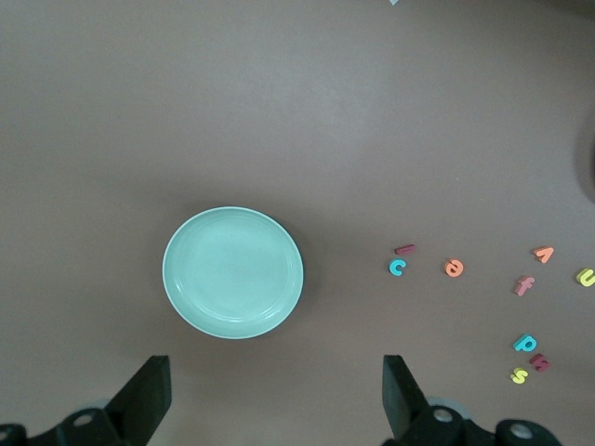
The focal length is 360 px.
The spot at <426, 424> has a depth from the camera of 0.10 metres.
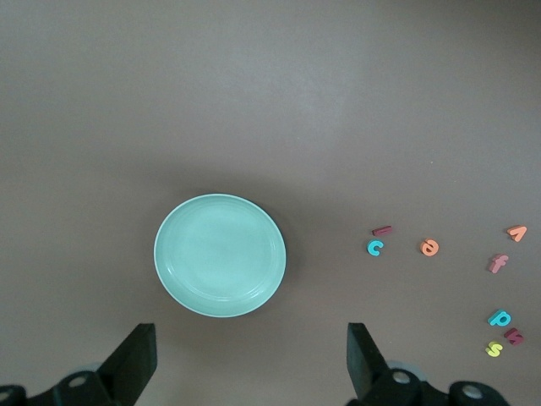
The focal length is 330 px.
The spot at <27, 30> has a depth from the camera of 0.44 metres.
